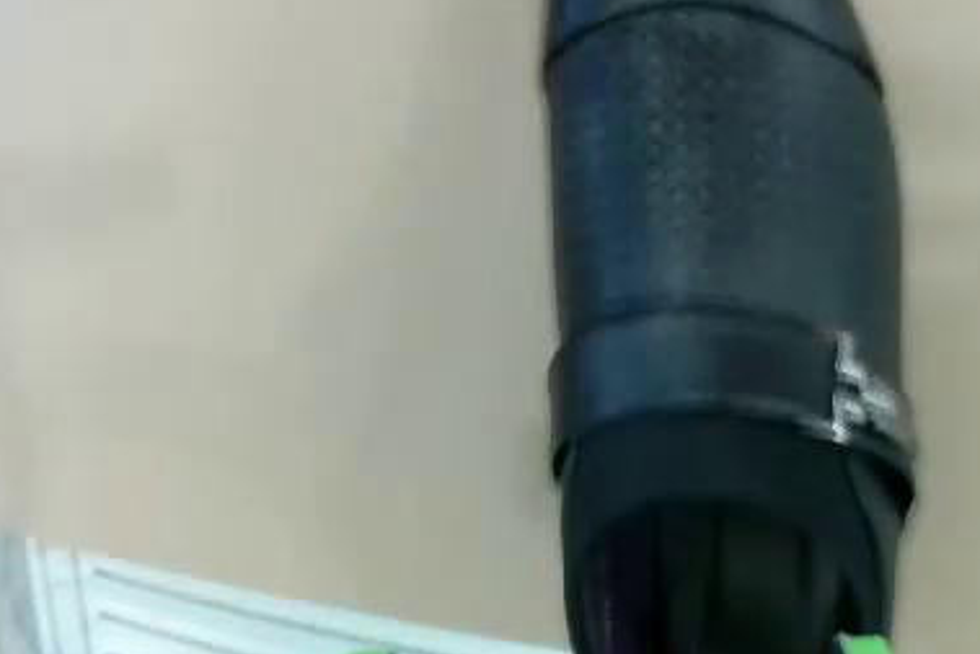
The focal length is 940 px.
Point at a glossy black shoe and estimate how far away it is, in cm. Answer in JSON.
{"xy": [727, 394], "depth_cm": 18.1}
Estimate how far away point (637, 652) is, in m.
0.188
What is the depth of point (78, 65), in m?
0.278
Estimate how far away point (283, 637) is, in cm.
49.8
